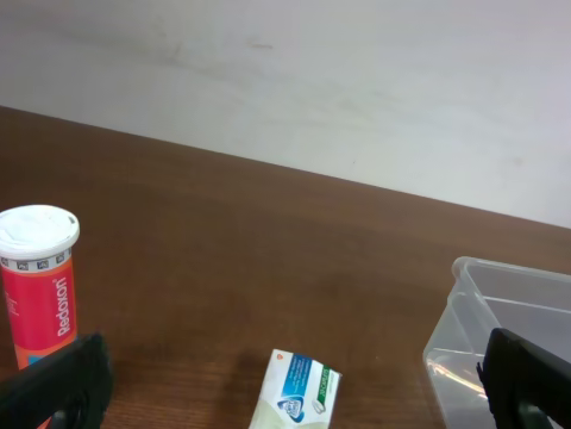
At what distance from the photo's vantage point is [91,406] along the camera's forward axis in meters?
0.088

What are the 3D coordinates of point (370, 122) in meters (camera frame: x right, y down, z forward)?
(0.133, -0.143, 0.596)

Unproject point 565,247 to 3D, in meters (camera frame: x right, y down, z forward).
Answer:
(0.459, 0.054, 0.608)

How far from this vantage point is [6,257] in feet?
0.510

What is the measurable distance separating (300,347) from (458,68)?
0.466m

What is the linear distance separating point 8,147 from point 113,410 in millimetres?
404

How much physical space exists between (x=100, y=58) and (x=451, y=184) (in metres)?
0.581

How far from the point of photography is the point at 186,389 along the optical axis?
0.873 ft

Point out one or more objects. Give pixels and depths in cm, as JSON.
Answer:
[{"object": "white cap", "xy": [32, 230], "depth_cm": 16.5}]

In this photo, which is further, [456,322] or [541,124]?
[541,124]

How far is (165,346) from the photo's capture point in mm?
292

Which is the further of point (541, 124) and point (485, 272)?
point (541, 124)

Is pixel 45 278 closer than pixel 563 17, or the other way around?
pixel 45 278

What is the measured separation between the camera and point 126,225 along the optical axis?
41.0 centimetres

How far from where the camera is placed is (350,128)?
0.602 meters

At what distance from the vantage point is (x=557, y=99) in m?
0.569

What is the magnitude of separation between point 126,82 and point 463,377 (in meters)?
0.570

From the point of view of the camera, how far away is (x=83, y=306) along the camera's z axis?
0.307 meters
